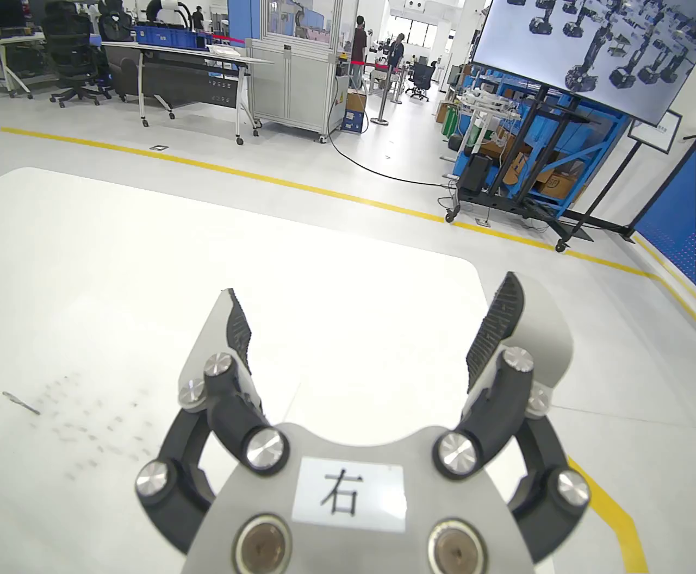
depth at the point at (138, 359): 0.29 meters
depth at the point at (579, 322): 1.55 meters
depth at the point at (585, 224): 2.69 meters
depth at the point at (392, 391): 0.32 meters
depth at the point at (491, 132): 2.66 meters
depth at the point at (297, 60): 2.55 meters
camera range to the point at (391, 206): 2.27 meters
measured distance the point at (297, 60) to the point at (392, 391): 3.28 meters
